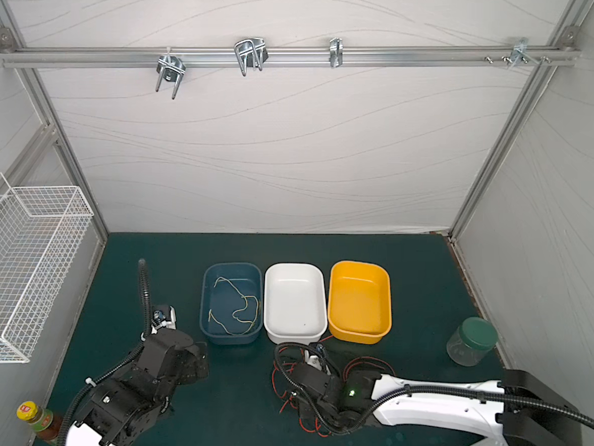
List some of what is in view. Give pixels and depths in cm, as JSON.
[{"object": "yellow cable", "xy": [245, 297], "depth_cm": 106.7}, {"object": "green lid glass jar", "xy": [466, 346], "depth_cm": 88.1}, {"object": "blue plastic bin", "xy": [230, 300], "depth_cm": 106.6}]
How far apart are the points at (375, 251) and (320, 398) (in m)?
0.69
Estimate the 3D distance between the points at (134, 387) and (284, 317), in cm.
54.6
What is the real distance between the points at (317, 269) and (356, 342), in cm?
23.0
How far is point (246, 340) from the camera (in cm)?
97.2
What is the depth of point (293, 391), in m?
0.62
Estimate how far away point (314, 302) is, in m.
1.06
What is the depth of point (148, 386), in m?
0.53
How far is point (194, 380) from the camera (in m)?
0.66
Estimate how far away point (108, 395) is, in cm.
49.3
